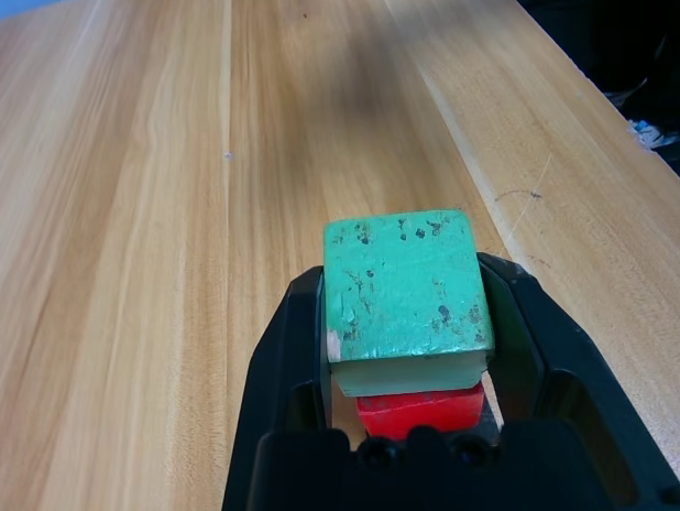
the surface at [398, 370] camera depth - 0.113 metres
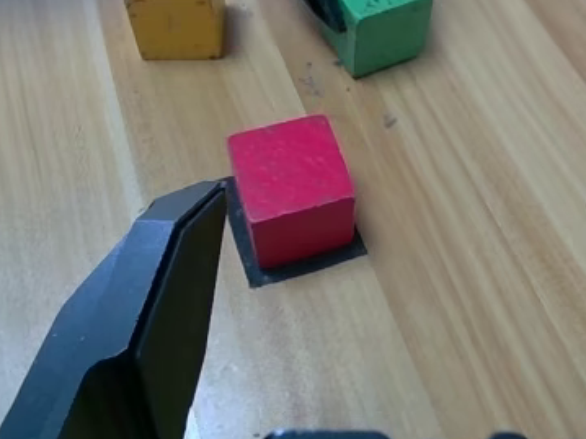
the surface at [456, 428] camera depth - 0.227 metres
